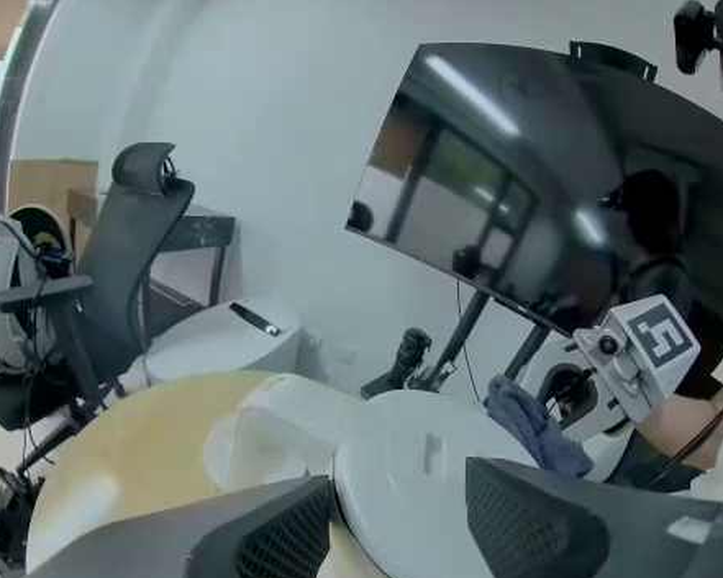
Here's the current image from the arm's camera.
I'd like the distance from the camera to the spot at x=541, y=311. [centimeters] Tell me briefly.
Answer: Around 48.4 cm.
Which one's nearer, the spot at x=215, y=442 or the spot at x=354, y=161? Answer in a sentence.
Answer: The spot at x=215, y=442 is closest.
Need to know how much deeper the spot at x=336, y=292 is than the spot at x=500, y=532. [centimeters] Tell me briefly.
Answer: Around 106.6 cm, I think.
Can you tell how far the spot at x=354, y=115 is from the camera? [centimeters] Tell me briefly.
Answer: Approximately 96.2 cm.
